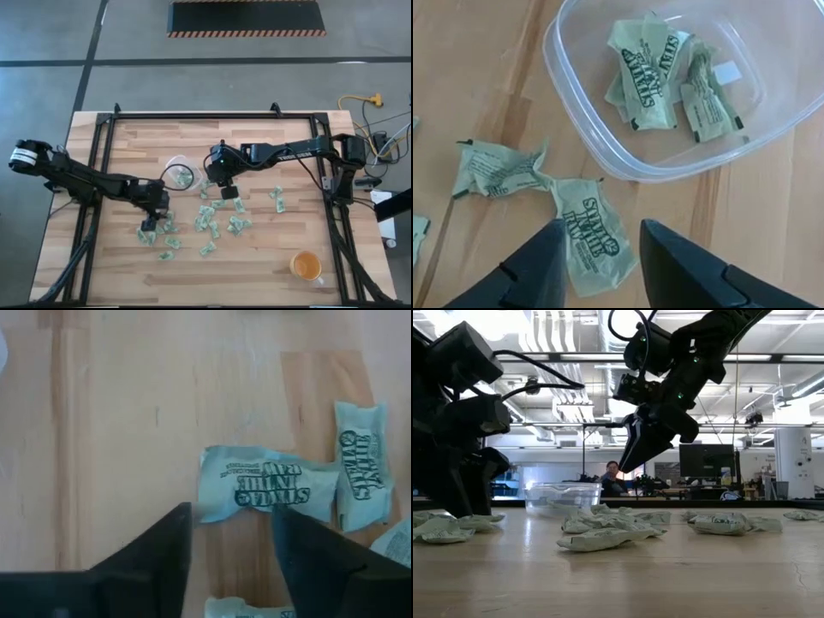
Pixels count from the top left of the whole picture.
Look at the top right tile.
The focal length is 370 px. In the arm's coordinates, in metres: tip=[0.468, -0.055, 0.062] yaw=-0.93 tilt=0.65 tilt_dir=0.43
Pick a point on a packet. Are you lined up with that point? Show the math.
Packet: pixel (596, 241)
Going straight down, the gripper lands at: (577, 254)
Offset right in the image ≈ 0.008 m
Offset up in the image ≈ 0.006 m
Image right, in the arm's axes = (cos(yaw), sin(yaw)) = (cos(-0.93), sin(-0.93)) = (0.598, -0.802)
Image up, in the arm's axes = (-sin(yaw), cos(yaw)) = (0.802, 0.598)
Move = offset right × image right + offset up × image up = 0.008 × (0.598, -0.802) + 0.006 × (0.802, 0.598) = (0.010, -0.003) m
Goal = tip + move = (0.468, -0.055) + (0.010, -0.003) = (0.478, -0.058) m
Distance to move = √(0.010² + (-0.003)²) = 0.010 m
Lined up (within 0.02 m)? 0.010 < 0.02, so yes
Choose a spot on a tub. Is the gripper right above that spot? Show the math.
Tub: pixel (702, 73)
Going straight down, the gripper lands at: (577, 254)
Offset right in the image ≈ 0.066 m
Offset up in the image ≈ 0.095 m
Image right, in the arm's axes = (cos(yaw), sin(yaw)) = (cos(-0.93), sin(-0.93)) = (0.598, -0.802)
Image up, in the arm's axes = (-sin(yaw), cos(yaw)) = (0.802, 0.598)
Move = offset right × image right + offset up × image up = 0.066 × (0.598, -0.802) + 0.095 × (0.802, 0.598) = (0.116, 0.004) m
Goal = tip + move = (0.468, -0.055) + (0.116, 0.004) = (0.584, -0.051) m
Distance to move = √(0.116² + 0.004²) = 0.116 m
Lined up (within 0.02 m)? 0.116 ≥ 0.02, so no
